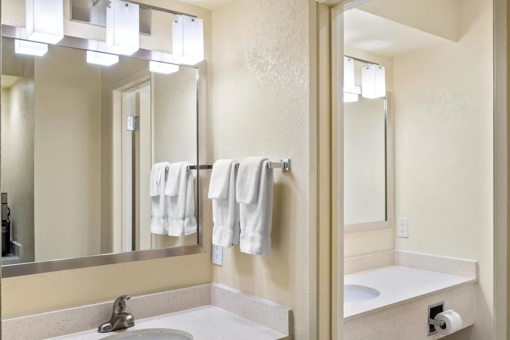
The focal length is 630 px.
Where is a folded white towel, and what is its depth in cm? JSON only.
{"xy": [258, 210], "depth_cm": 340.7}
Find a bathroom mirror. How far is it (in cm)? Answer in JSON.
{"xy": [367, 164], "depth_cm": 332.4}
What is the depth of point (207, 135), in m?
4.01
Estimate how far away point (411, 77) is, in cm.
295.1
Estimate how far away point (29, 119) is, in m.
3.36
